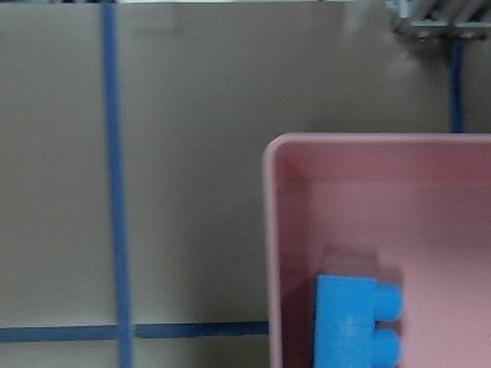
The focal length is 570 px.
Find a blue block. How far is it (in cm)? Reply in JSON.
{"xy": [350, 347], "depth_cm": 37.4}
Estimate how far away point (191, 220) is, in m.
0.410
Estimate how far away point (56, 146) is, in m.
0.408
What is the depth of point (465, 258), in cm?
41.3
